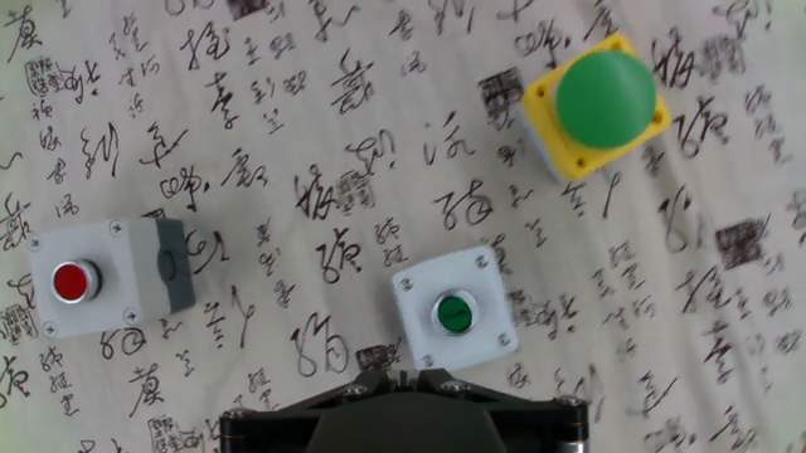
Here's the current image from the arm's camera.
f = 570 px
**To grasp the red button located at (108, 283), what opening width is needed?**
7 centimeters.

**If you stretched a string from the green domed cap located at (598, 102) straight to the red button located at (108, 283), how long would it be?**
34 centimeters.

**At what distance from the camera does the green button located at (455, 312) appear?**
36 centimeters.

